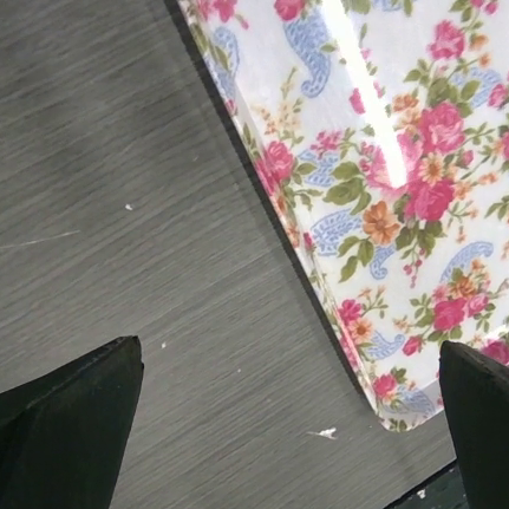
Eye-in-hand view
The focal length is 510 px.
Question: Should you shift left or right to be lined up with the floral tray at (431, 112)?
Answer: From what I can see, right.

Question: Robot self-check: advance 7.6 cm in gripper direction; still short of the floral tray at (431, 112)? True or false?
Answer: true

